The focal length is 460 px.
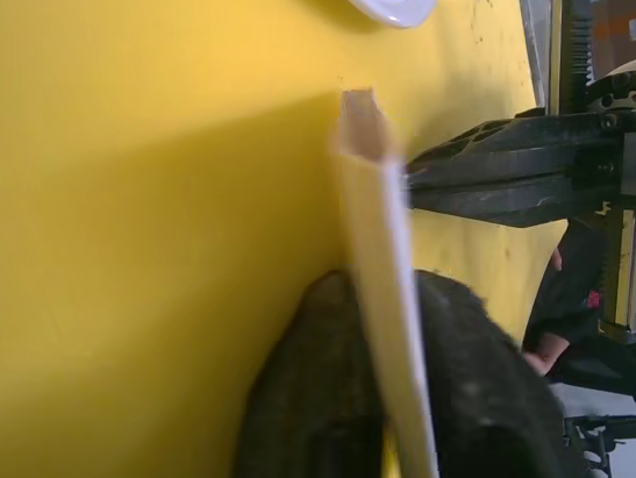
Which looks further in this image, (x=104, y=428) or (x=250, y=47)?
(x=250, y=47)

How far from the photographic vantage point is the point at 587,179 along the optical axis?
0.13 meters

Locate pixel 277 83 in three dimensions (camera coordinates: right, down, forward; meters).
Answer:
(-0.007, -0.029, 0.086)

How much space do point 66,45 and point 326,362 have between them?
0.172ft

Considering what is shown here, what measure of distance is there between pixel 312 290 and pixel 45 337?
0.04m

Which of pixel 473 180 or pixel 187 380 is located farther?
pixel 473 180

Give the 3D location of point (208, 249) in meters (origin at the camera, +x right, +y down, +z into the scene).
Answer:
(-0.017, 0.002, 0.072)

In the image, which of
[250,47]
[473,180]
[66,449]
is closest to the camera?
[66,449]

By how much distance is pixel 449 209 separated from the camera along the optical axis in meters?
0.12

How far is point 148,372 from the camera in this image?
65 mm

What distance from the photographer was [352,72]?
10.9 cm

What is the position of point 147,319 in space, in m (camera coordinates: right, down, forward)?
(-0.024, 0.011, 0.065)

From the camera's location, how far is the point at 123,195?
63 millimetres

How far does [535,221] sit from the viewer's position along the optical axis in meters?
0.13

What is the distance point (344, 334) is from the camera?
67 mm

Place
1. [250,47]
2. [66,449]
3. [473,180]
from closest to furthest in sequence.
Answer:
1. [66,449]
2. [250,47]
3. [473,180]

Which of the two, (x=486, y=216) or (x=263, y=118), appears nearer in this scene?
(x=263, y=118)

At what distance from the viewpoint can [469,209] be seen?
0.384 feet

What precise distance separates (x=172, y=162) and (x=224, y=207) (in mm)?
11

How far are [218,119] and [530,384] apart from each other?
61 mm

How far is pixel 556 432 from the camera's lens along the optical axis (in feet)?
0.18

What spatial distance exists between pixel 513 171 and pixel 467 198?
0.61 inches
